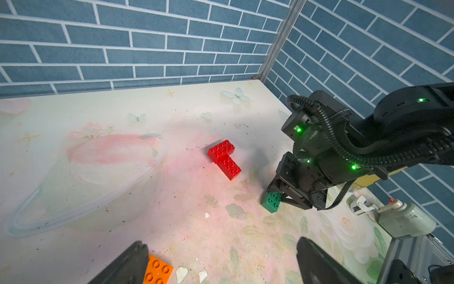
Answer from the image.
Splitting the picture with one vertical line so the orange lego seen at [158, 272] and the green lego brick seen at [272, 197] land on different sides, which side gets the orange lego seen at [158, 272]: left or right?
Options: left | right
left
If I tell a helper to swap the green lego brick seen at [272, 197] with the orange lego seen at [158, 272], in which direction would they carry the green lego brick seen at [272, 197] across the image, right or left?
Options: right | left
left
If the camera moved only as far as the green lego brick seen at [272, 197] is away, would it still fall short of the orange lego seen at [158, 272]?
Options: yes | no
no
